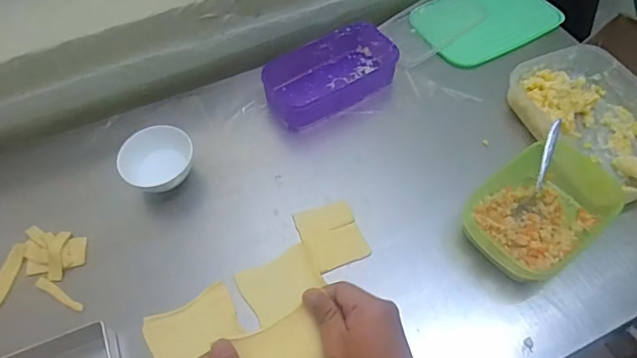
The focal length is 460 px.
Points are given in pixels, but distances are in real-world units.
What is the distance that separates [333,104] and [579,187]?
0.369 metres

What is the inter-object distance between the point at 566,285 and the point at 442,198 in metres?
0.186

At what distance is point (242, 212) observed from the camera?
651 mm

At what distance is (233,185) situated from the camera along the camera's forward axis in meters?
0.668

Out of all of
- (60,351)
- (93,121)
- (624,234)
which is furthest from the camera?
(93,121)

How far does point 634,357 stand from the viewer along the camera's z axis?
4.513ft

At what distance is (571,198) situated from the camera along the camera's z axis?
63.5cm

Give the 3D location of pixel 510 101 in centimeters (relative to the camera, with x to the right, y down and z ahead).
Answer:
(30.2, -12.2, 72.5)

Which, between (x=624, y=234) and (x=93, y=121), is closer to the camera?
(x=624, y=234)

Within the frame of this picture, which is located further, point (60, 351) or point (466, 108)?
point (466, 108)

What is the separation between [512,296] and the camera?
0.568 metres

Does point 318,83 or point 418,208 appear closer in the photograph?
point 418,208

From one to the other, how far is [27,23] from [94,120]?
0.554ft

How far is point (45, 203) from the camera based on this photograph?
708mm

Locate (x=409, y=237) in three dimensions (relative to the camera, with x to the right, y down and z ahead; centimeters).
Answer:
(12.0, 7.8, 60.7)

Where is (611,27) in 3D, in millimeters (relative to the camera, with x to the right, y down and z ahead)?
(656, -338, 1029)

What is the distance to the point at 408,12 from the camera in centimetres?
85.5

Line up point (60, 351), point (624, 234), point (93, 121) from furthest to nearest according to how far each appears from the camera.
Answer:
point (93, 121) → point (624, 234) → point (60, 351)

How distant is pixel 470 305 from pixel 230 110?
17.94 inches

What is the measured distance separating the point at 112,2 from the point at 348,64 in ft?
1.228

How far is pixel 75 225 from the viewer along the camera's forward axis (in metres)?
0.717

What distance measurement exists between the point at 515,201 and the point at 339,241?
24.2cm

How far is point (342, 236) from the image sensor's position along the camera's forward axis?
2.007 feet
